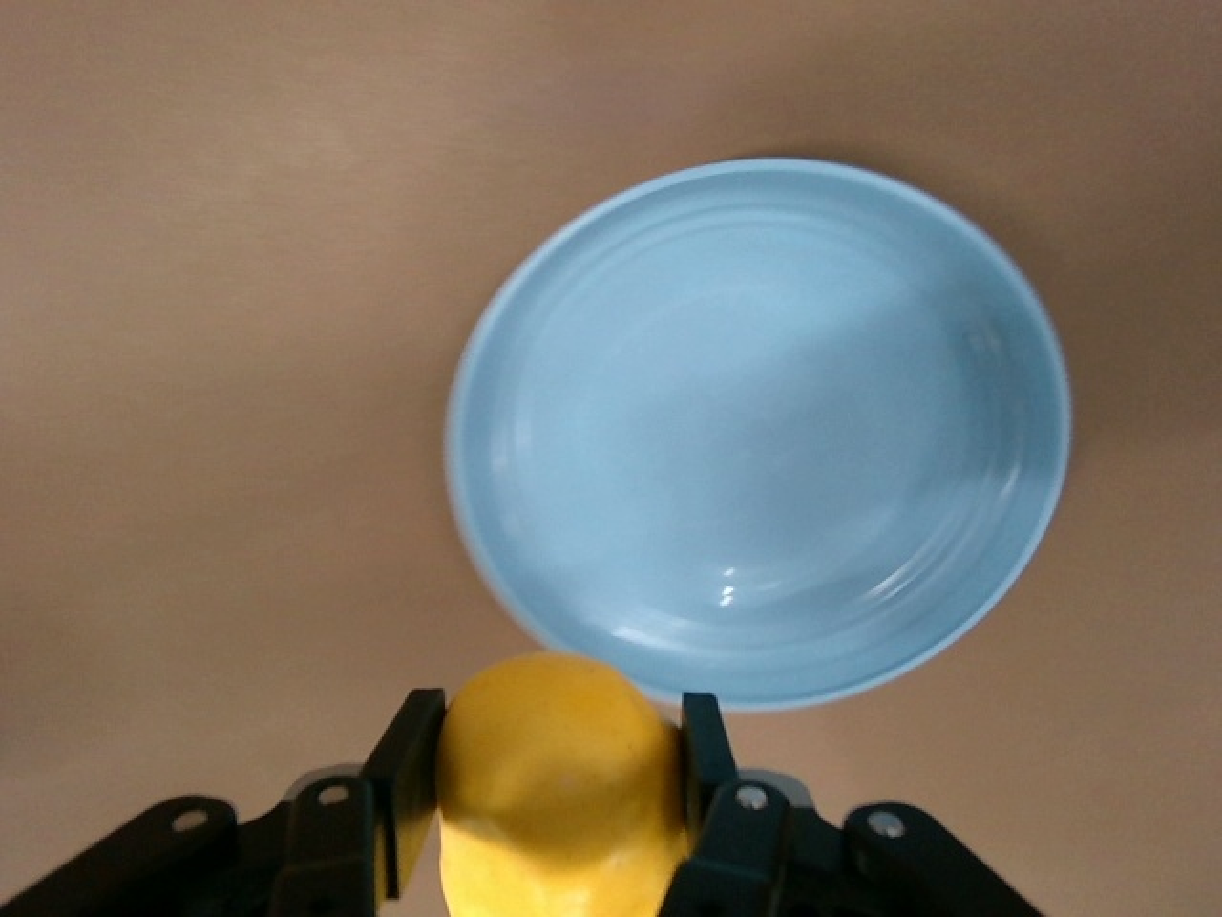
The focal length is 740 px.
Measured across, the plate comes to 20.0cm.
